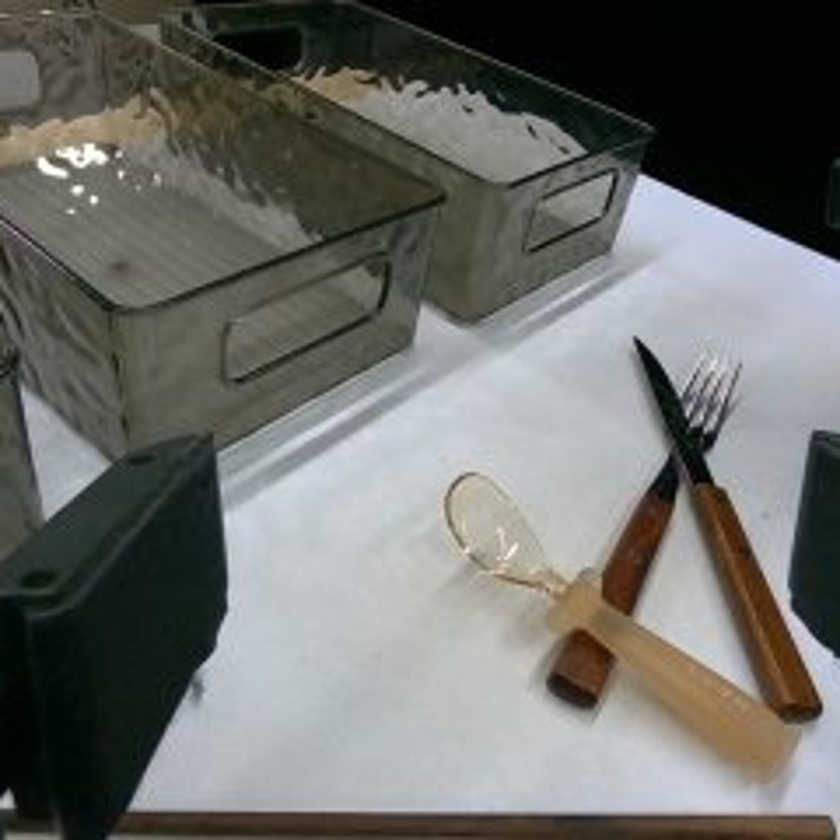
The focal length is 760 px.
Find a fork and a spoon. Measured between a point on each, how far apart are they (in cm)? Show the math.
Fork: pixel (579, 677), depth: about 23.2 cm
Spoon: pixel (726, 715), depth: about 22.9 cm
Gap across the image: about 4.5 cm
Depth gap = 23.2 - 22.9 = 0.3 cm
Distance = sqrt(gap across the image^2 + depth gap^2) = sqrt(4.5^2 + 0.3^2) = 4.5 cm
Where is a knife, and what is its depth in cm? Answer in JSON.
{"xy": [789, 691], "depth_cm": 23.9}
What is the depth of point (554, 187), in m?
0.37
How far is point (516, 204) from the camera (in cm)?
34.8
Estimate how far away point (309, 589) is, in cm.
25.0
